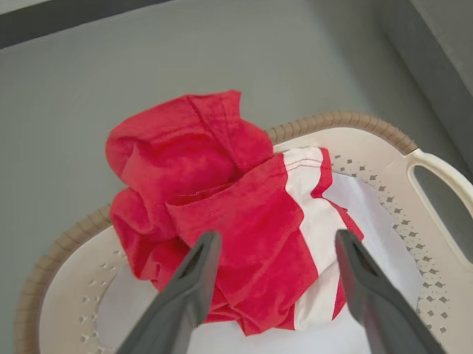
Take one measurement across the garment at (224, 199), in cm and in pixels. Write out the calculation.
Actual span ≈ 17.9 cm
Endpoints: (183, 96), (277, 327)
Apparent span = sqrt((277 - 183)^2 + (327 - 96)^2) = 249 px
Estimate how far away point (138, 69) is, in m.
0.348
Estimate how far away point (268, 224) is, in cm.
21.6
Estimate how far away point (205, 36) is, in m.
0.375
